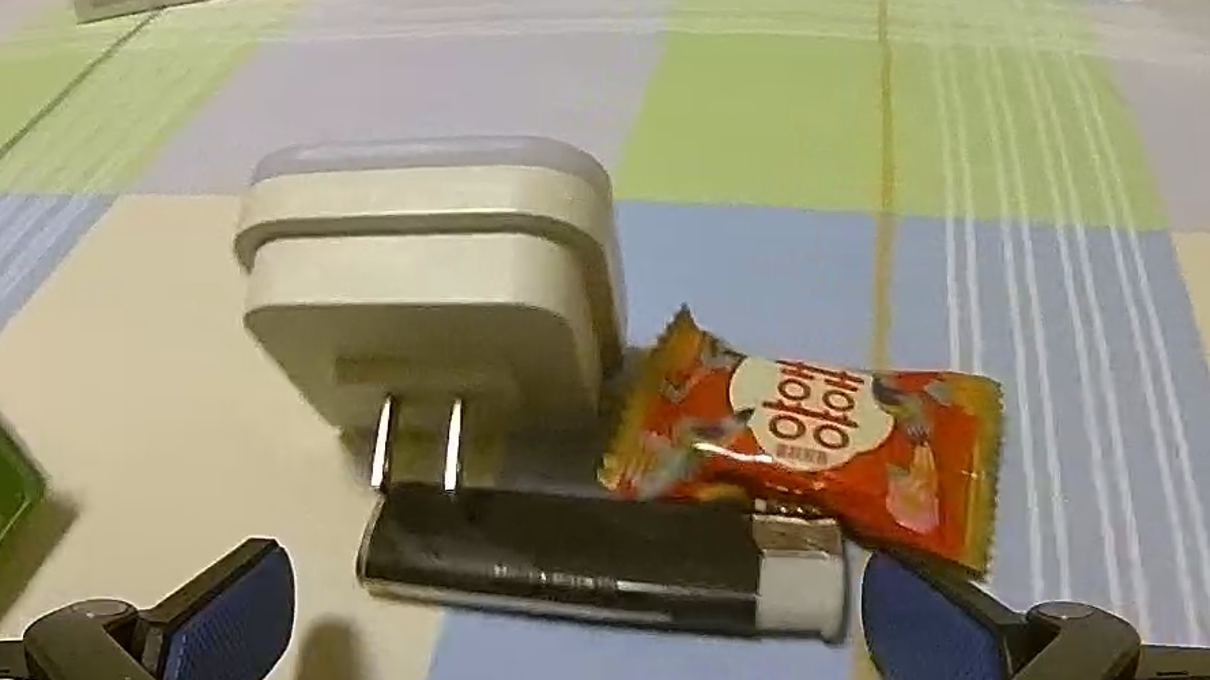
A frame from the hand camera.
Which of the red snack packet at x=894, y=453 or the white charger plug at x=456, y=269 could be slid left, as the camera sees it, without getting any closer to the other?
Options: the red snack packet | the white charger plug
the white charger plug
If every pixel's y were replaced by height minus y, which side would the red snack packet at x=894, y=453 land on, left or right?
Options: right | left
right
